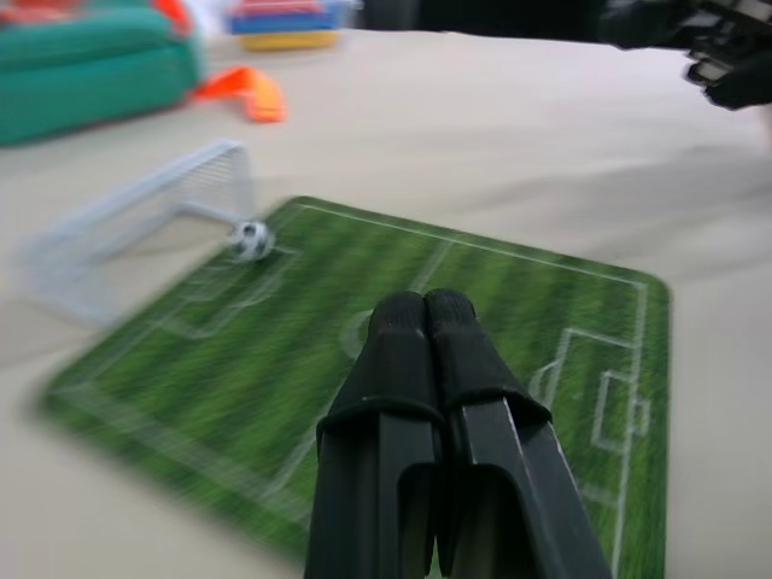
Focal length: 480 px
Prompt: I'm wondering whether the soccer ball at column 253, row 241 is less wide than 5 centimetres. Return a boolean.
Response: True

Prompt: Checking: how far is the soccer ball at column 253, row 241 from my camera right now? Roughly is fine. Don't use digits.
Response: Twenty-eight centimetres.

